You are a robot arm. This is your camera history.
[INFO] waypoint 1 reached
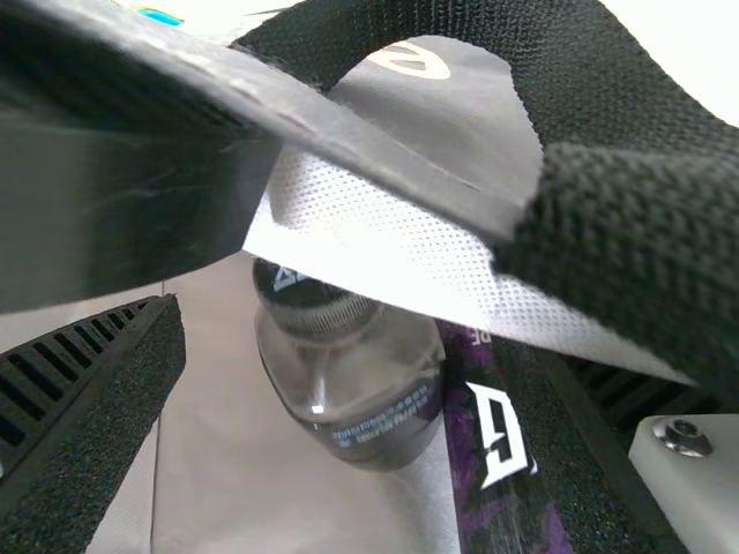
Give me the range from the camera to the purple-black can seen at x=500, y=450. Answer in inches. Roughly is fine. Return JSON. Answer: {"estimate_in": 8}
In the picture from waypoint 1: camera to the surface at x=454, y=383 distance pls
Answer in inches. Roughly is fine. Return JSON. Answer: {"estimate_in": 9}
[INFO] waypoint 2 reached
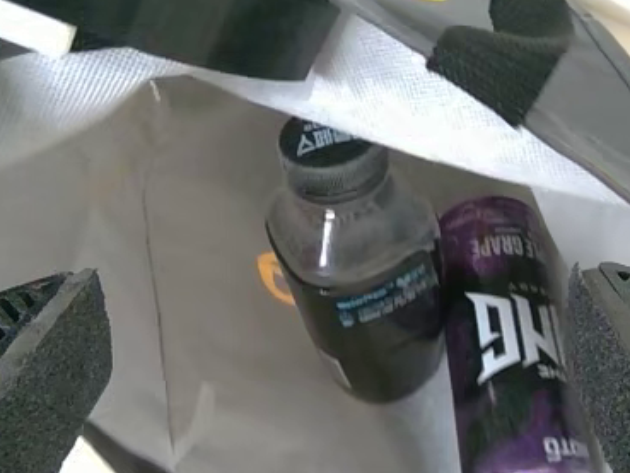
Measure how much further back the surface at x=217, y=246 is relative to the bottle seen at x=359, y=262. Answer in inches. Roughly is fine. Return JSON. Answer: {"estimate_in": 6}
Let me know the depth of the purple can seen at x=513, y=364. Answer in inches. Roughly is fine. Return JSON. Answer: {"estimate_in": 11}
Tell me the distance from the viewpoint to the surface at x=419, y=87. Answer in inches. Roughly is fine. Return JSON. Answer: {"estimate_in": 7}
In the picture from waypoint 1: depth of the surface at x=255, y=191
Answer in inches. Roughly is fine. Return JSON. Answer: {"estimate_in": 3}
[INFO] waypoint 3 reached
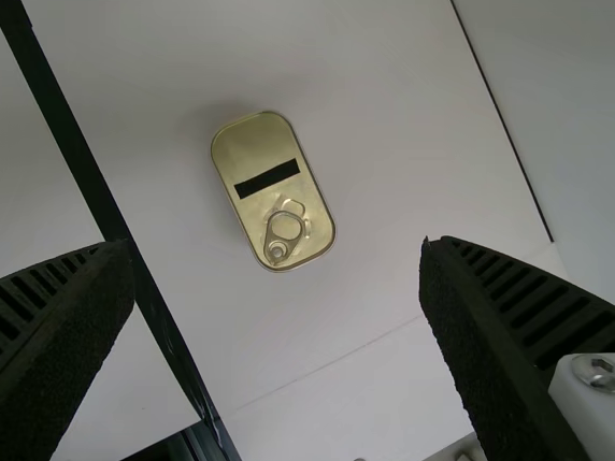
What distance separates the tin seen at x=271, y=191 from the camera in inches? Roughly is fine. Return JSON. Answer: {"estimate_in": 11}
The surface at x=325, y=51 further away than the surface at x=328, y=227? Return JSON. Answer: {"estimate": true}
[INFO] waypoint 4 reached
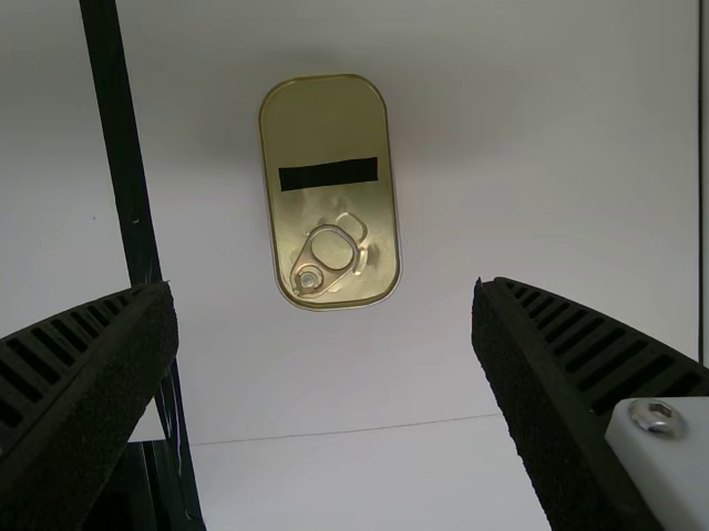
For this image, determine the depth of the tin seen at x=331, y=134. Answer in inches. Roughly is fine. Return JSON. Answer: {"estimate_in": 7}
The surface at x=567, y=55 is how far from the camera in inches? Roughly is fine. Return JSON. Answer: {"estimate_in": 9}
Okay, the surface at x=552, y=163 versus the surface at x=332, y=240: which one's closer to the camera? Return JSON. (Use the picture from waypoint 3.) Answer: {"estimate": "surface at x=332, y=240"}
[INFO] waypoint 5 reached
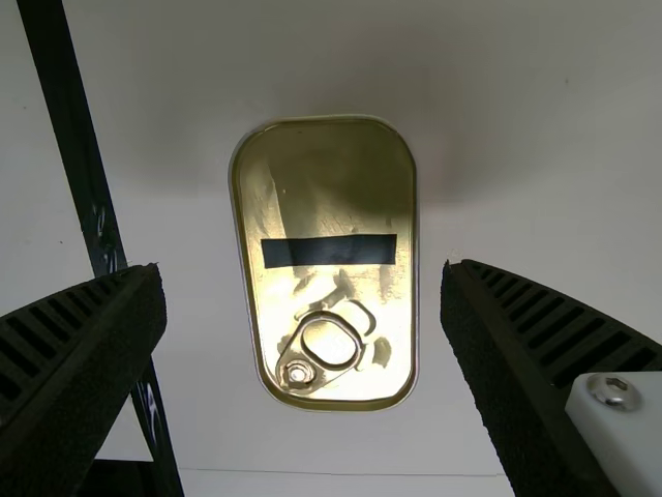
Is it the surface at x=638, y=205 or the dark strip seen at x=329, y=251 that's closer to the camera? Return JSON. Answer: {"estimate": "dark strip seen at x=329, y=251"}
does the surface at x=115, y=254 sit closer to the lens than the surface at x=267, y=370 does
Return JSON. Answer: {"estimate": false}
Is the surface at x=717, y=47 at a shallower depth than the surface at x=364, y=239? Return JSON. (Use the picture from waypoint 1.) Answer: {"estimate": false}
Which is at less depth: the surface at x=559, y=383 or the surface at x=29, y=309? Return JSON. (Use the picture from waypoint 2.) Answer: {"estimate": "surface at x=29, y=309"}
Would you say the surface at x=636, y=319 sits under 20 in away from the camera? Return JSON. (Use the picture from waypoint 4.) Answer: {"estimate": true}
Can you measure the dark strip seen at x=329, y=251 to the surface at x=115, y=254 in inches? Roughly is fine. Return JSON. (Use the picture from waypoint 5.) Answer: {"estimate_in": 5}
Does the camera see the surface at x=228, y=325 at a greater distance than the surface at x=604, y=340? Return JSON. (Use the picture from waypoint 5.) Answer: {"estimate": true}
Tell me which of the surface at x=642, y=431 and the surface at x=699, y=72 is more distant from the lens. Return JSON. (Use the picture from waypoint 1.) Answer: {"estimate": "surface at x=699, y=72"}
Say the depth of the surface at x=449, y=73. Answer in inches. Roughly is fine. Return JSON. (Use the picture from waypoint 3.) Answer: {"estimate_in": 13}
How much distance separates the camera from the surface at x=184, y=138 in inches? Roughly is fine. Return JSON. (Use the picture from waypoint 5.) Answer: {"estimate_in": 7}
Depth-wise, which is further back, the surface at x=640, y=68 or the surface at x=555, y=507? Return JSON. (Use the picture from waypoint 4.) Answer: {"estimate": "surface at x=640, y=68"}
